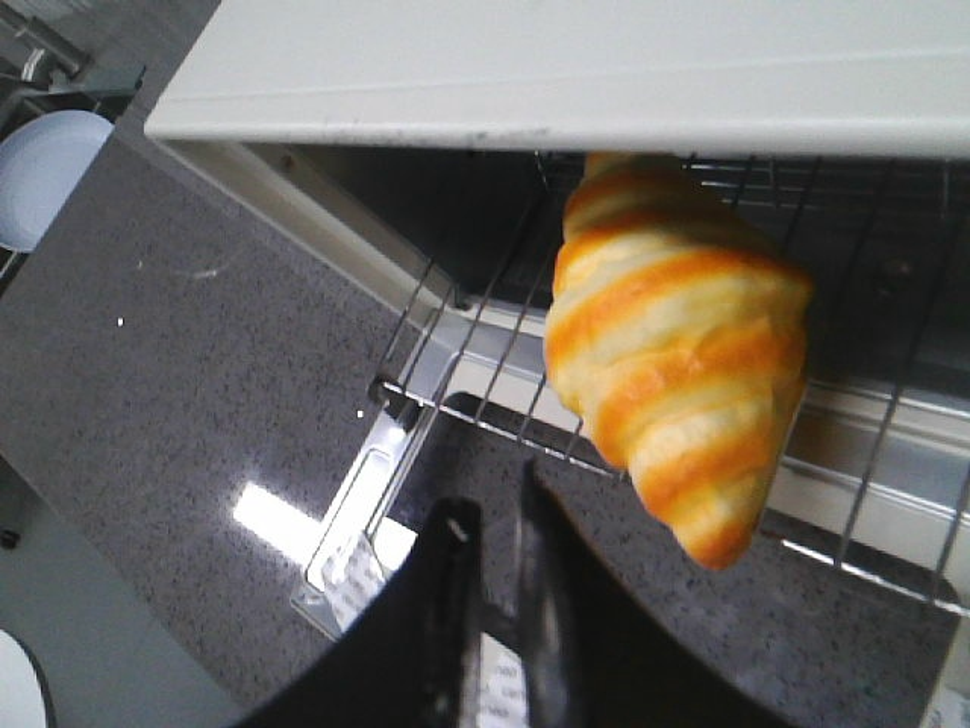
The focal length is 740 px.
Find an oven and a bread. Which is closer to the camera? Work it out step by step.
Oven: pixel (396, 114), depth ≈ 17.3 cm
Bread: pixel (675, 322), depth ≈ 20.1 cm
Compare the depths: 17.3 < 20.1
Closer to the camera: oven
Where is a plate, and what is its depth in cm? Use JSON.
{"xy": [49, 152], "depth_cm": 102.0}
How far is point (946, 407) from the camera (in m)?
0.232
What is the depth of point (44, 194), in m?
0.999
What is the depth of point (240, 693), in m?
0.389
